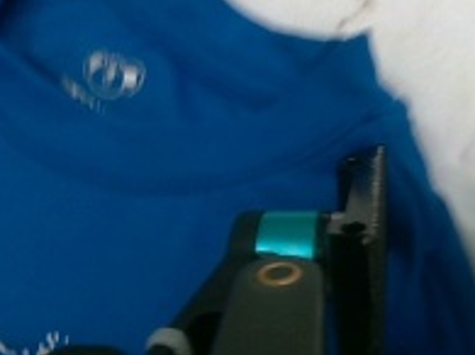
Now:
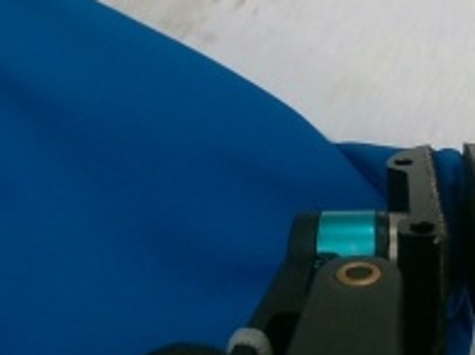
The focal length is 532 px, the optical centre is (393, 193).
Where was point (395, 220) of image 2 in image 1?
on the gripper
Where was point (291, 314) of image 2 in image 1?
on the gripper
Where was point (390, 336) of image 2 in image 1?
on the gripper
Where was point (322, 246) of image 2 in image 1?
on the gripper
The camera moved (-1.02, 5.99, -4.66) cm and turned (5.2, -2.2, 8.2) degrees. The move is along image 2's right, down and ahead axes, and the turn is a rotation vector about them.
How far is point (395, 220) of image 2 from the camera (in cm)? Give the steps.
Match in image 1: it moves with the camera, so can't triangulate
Estimated depth ≈ 9.1 cm
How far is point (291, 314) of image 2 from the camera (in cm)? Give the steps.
Match in image 1: it moves with the camera, so can't triangulate
Estimated depth ≈ 7.4 cm
